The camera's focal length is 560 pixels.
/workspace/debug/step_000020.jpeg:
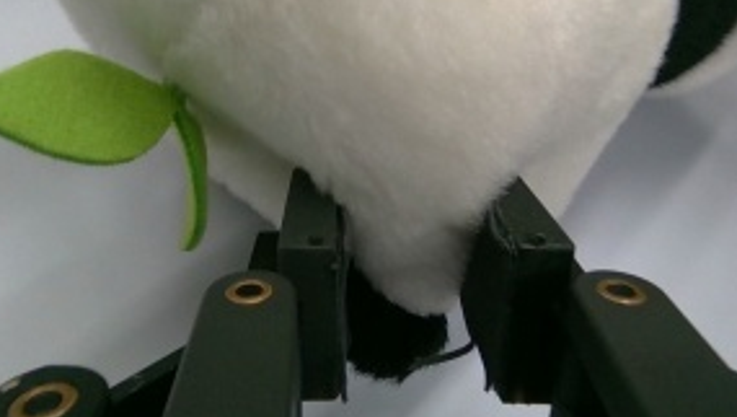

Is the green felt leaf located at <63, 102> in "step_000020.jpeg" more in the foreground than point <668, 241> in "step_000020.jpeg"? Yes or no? Yes.
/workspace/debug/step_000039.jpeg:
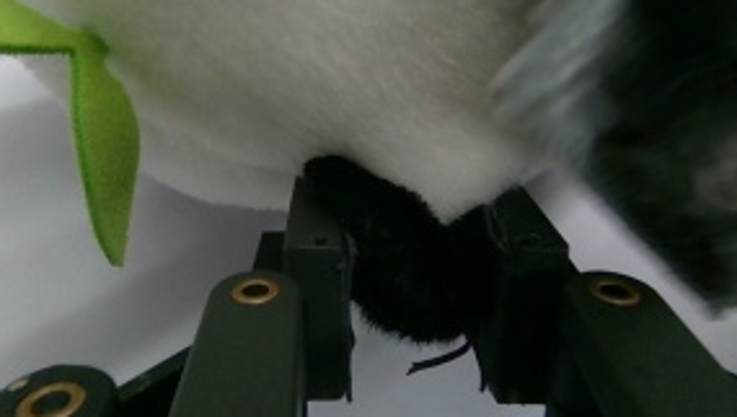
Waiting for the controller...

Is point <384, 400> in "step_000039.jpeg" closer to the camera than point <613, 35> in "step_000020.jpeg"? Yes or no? No.
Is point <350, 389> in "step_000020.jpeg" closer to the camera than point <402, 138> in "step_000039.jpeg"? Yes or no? No.
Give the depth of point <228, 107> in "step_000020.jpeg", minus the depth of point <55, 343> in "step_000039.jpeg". -1.7 in.
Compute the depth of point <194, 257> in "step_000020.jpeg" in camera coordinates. 5.4 in.
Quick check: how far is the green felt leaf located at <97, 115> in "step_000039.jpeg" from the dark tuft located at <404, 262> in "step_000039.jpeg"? 1.9 in.
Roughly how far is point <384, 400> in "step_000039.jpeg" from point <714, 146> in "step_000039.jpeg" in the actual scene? 4.5 in.
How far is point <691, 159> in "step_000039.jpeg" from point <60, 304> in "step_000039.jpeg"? 5.5 in.
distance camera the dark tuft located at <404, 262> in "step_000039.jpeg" 3.3 in.
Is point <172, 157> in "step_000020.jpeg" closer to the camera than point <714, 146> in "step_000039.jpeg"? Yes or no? No.
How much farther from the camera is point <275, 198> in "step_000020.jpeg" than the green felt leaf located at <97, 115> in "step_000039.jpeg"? 1.3 in.
